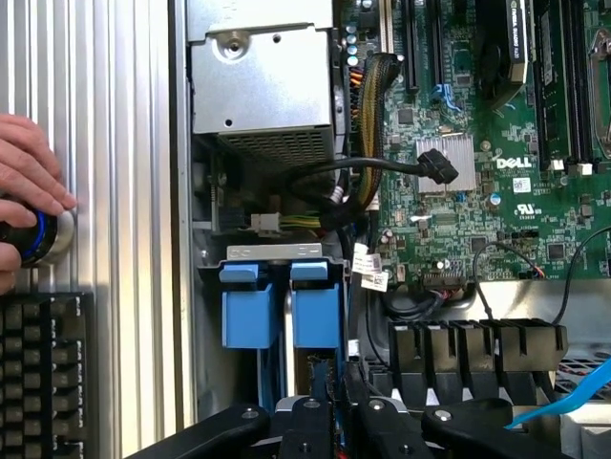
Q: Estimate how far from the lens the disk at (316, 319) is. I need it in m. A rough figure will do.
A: That's 0.17 meters.
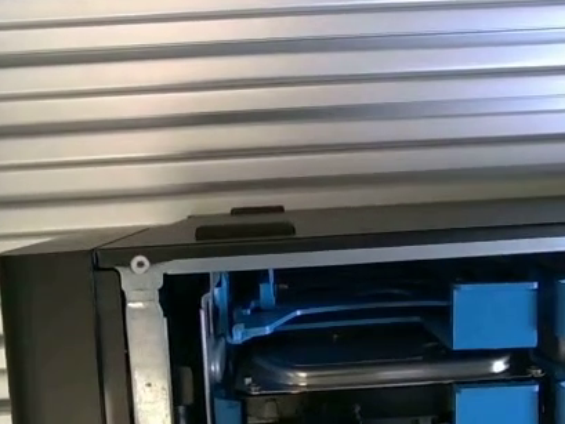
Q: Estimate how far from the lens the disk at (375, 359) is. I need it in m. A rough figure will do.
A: That's 0.18 meters.
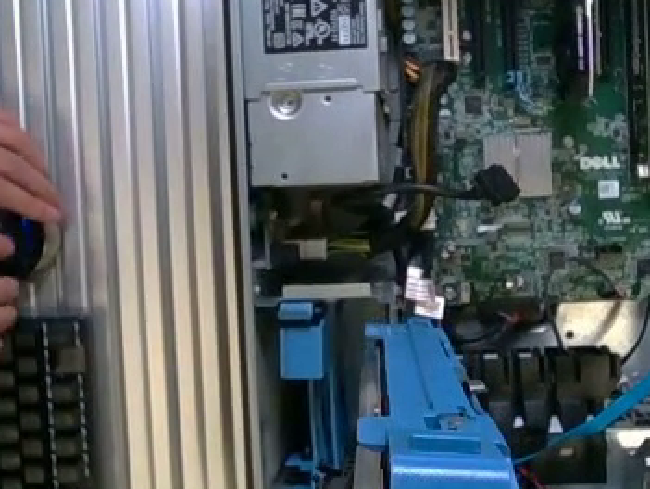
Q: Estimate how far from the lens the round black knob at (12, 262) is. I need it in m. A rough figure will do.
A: That's 0.51 meters.
